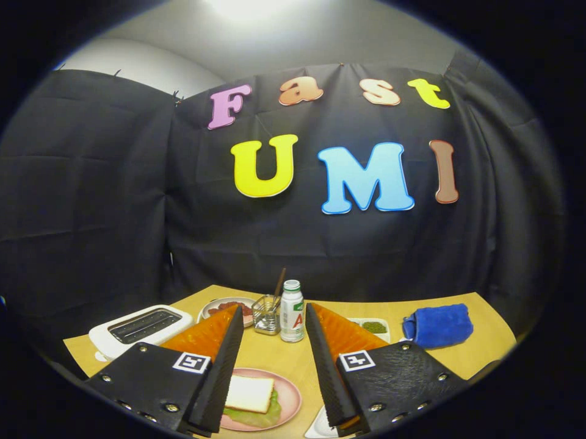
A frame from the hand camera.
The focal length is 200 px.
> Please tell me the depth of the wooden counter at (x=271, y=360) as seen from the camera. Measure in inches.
approx. 13.9 in
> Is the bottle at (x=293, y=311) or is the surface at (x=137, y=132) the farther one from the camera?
the surface at (x=137, y=132)
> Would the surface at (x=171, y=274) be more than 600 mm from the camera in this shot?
yes
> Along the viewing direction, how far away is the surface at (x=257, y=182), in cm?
approx. 85.8 cm
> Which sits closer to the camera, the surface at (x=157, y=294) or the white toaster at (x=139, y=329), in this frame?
the white toaster at (x=139, y=329)
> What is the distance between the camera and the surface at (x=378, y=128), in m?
approx. 0.709 m
